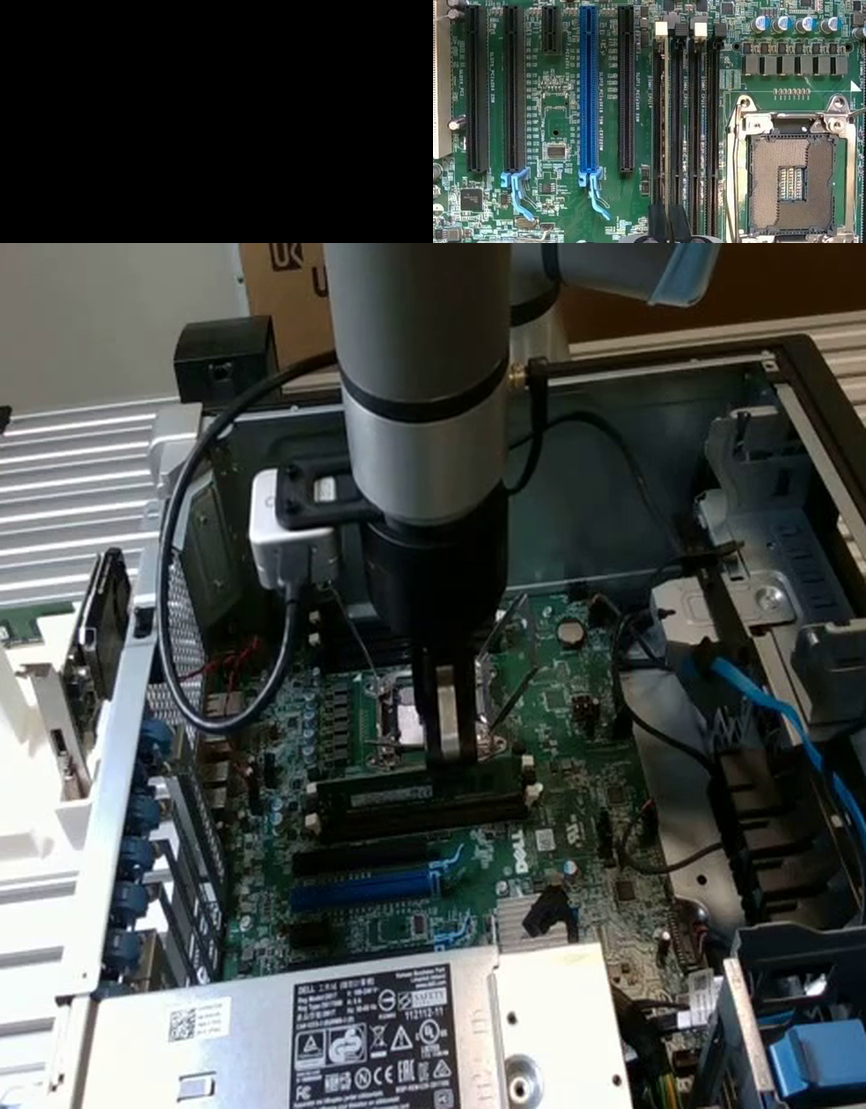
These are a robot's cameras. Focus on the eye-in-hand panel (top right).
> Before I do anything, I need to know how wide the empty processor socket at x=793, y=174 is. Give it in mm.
49 millimeters
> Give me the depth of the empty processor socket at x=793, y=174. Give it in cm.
20.1 centimeters
